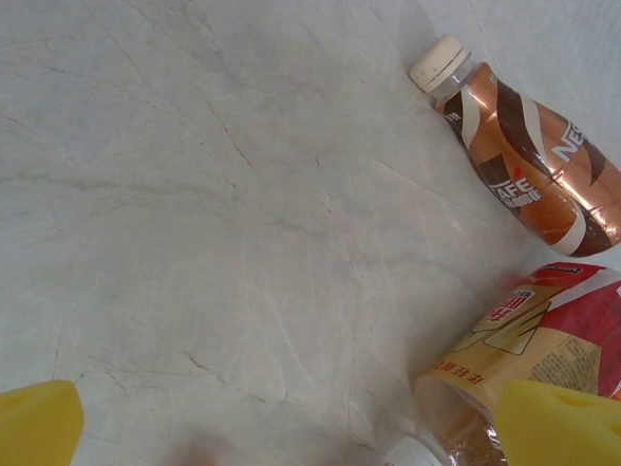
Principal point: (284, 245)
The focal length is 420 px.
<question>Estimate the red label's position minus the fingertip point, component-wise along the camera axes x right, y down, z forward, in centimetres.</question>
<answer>(16.8, 0.7, 13.0)</answer>
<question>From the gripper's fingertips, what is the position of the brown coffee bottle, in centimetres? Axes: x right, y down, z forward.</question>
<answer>(14.3, -8.2, 14.9)</answer>
